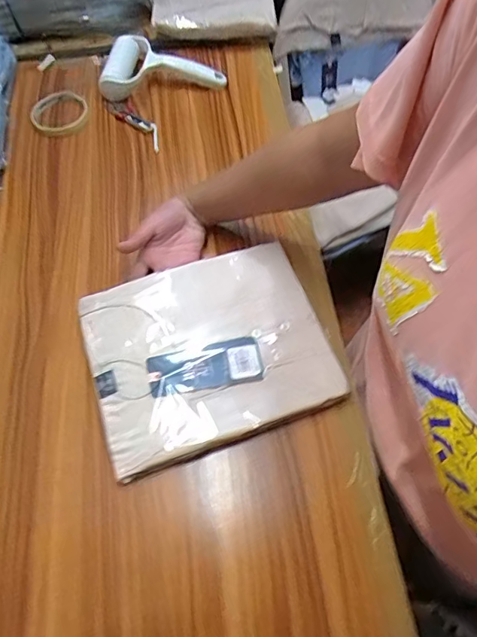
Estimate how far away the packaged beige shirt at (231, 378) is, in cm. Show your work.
Opposite edges: (97, 397), (315, 312)
True size ≈ 26.0 cm
Size in the image = √((315 − 97)² + (397 − 312)²) = 234 px
Focal length ≈ 470 px
Distance = focal length × true size / size in the image = 470 × 26.0 / 234 = 52.2 cm
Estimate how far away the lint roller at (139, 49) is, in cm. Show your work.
Opposite edges: (99, 90), (224, 74)
True size ≈ 20.5 cm
Size in the image = √((224 − 99)² + (90 − 74)²) = 126 px
Distance = focal length × true size / size in the image = 470 × 20.5 / 126 = 76.5 cm
